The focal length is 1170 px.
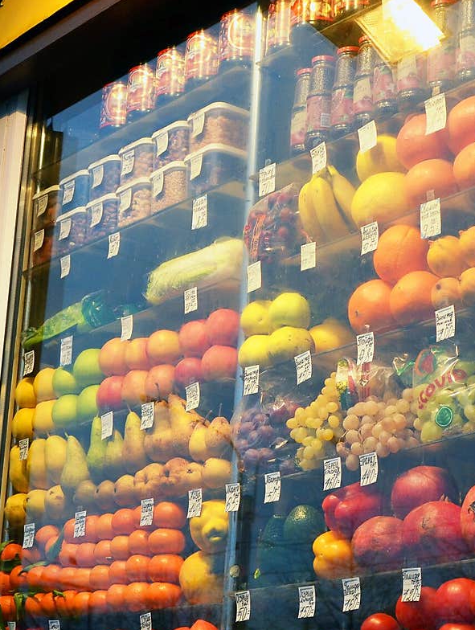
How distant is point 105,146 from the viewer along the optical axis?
3.90m

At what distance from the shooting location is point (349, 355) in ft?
9.54

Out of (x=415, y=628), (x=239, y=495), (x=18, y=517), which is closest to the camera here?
(x=415, y=628)

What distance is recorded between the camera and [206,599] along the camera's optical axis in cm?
304

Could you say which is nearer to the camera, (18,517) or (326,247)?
(326,247)

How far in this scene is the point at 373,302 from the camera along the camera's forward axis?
2870 mm

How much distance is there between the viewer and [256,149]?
11.1 feet

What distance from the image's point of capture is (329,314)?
3.02 meters

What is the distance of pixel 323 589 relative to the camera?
277 cm

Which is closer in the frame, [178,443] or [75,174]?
[178,443]

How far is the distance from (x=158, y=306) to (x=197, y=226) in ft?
0.88

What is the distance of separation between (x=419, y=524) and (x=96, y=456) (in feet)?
4.05

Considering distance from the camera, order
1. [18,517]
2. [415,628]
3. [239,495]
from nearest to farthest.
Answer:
1. [415,628]
2. [239,495]
3. [18,517]

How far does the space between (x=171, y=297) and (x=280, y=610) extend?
104cm

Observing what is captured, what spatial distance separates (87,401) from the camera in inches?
143

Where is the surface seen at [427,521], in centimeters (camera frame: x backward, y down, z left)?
(-258, 46, -42)

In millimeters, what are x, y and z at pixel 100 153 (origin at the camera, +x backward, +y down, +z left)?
(-3906, -534, 456)

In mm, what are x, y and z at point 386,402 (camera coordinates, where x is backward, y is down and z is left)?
(-2767, 207, -353)

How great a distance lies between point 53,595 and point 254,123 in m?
1.51

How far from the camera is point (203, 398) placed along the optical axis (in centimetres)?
325

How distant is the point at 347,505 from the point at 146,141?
1503 millimetres

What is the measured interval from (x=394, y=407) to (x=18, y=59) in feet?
6.37
